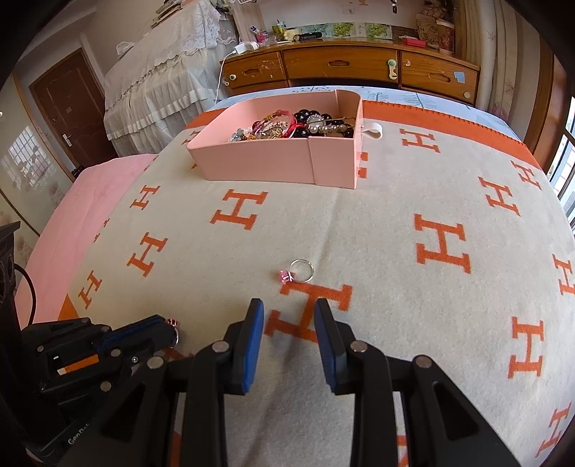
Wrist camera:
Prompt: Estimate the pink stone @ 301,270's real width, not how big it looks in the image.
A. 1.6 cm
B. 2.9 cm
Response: A

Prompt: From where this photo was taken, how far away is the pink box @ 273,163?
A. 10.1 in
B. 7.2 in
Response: B

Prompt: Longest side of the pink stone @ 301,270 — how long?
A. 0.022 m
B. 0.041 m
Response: A

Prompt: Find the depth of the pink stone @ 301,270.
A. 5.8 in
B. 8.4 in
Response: A

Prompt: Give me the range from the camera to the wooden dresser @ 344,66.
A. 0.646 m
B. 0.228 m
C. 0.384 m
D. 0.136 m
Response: A

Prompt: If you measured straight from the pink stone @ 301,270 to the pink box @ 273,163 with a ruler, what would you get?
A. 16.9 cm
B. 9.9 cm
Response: B

